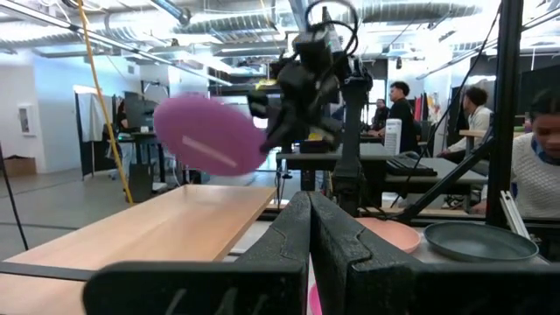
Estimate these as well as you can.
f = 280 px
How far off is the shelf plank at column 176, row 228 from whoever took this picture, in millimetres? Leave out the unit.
344
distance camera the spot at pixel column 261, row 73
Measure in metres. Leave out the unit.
5.241
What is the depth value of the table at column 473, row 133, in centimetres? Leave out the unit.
279.3
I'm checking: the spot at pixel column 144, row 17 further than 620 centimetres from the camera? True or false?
false
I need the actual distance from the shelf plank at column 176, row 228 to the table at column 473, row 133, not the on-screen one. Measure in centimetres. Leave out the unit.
320.3
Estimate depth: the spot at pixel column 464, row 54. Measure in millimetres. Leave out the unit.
4450
